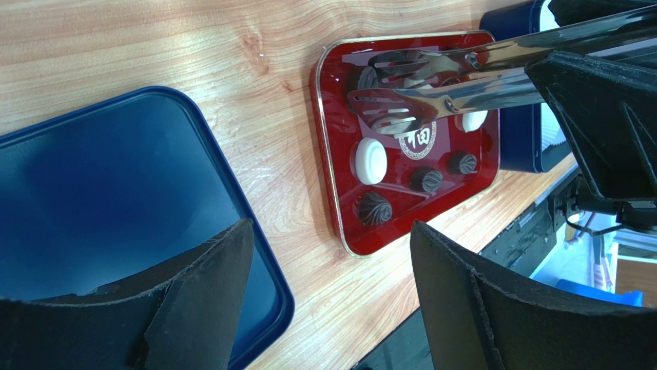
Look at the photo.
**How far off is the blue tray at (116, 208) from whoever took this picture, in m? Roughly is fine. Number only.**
0.18

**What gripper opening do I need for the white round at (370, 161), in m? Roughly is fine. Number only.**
0.03

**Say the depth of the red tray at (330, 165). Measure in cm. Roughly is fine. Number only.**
24

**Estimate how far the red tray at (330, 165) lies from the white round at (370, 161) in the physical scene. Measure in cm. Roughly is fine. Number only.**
4

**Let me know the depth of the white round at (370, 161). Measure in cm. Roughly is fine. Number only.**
27

